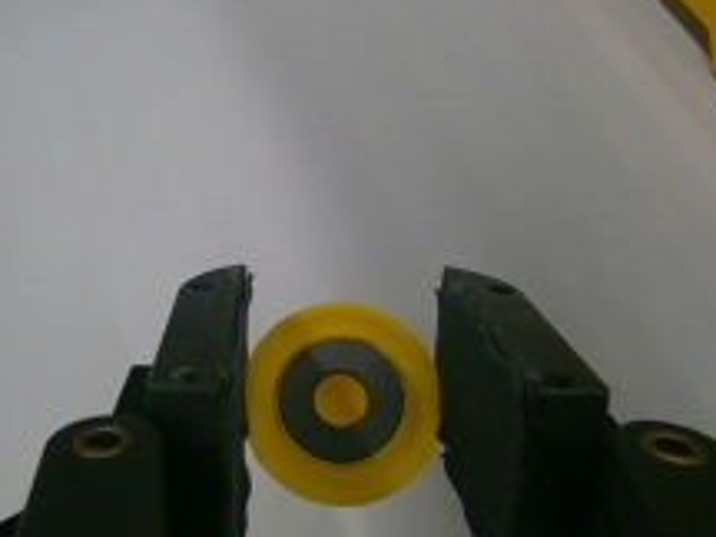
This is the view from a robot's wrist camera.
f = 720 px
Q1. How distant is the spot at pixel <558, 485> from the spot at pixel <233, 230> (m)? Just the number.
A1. 0.124

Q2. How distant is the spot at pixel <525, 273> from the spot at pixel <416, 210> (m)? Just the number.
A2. 0.031

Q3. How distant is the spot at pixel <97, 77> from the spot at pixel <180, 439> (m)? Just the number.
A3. 0.162

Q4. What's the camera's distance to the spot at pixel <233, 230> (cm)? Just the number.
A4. 18.3

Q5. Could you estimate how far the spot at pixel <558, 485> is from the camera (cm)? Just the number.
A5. 7.4

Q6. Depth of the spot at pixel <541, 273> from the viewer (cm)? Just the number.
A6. 18.1

